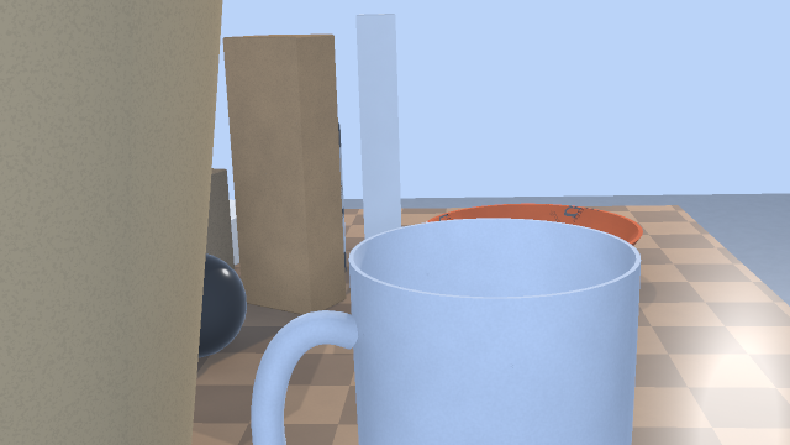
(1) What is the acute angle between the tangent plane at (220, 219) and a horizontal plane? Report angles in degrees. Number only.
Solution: 90
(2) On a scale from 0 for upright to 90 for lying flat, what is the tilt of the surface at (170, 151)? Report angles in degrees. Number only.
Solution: 8
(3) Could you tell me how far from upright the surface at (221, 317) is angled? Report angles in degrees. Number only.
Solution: 0
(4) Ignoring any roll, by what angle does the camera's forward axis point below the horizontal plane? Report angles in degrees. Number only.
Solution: 14
